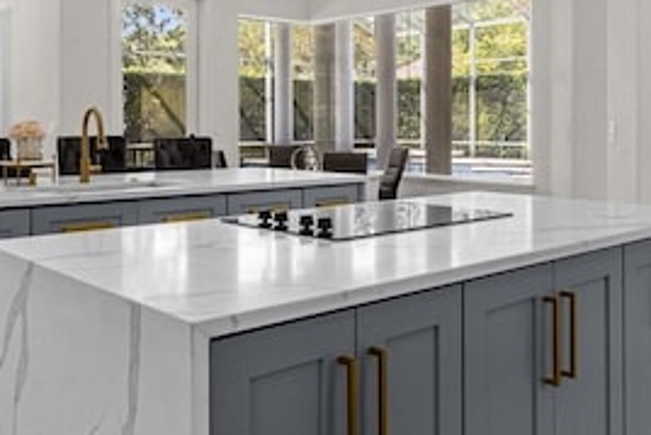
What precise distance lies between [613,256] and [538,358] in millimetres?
402

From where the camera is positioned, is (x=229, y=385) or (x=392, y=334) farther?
(x=392, y=334)

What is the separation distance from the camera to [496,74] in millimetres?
6760

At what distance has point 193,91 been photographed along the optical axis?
24.3ft

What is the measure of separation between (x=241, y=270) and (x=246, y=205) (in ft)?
7.26

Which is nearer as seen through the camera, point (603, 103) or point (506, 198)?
point (506, 198)

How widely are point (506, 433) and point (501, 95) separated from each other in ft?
17.7

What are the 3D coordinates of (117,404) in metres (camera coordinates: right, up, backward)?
(-0.35, -0.31, -1.38)

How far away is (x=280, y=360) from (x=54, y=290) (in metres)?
0.53

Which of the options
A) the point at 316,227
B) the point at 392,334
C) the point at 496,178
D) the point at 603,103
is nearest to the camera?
the point at 392,334

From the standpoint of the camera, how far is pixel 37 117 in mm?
6908

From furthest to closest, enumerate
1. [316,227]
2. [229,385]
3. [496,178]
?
[496,178]
[316,227]
[229,385]

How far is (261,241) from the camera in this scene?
188 centimetres

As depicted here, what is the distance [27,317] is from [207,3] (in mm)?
6089

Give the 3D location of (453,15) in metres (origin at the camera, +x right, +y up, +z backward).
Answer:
(1.16, 1.84, -6.87)

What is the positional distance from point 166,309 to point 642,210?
5.64 feet

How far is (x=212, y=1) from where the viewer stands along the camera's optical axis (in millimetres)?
7326

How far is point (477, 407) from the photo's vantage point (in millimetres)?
1645

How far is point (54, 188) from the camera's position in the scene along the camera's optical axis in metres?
3.31

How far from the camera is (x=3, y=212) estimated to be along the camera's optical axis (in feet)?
9.78

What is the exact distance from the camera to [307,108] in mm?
8274

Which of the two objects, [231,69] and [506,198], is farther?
[231,69]

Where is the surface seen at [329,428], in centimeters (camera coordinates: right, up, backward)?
(1, -35, -138)
